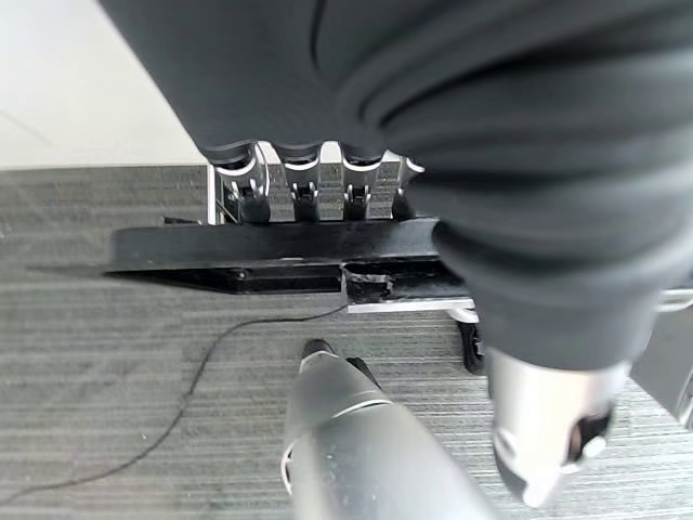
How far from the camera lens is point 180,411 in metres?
0.70

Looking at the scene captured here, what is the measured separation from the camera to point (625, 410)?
0.76 metres

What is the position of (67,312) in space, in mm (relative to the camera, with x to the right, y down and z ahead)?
(-579, 68, 688)

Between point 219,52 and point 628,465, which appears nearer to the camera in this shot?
point 219,52

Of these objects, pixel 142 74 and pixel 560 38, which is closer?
pixel 560 38

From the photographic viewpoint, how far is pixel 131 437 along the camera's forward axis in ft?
2.28

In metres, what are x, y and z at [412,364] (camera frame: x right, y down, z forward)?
(0.126, 0.185, 0.731)

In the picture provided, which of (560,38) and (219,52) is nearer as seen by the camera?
(560,38)

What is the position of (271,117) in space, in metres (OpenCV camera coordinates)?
(-0.021, -0.040, 0.085)

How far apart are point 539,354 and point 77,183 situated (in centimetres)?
88.7

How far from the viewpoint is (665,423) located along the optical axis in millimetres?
764

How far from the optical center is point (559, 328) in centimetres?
7.4

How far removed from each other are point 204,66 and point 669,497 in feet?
3.81

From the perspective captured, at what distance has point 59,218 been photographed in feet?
2.27

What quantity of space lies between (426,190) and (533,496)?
13.1cm

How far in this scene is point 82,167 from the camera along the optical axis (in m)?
0.69

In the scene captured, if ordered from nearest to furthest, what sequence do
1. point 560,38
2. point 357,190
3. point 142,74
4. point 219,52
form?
point 560,38 → point 219,52 → point 357,190 → point 142,74

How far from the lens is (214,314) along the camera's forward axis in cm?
70.5

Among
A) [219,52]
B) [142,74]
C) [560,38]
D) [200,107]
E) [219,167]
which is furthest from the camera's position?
[142,74]

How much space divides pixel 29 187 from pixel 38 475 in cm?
58.7

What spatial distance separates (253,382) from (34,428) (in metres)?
0.45

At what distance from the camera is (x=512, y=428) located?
0.362ft

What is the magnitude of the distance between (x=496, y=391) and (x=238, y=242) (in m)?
0.11
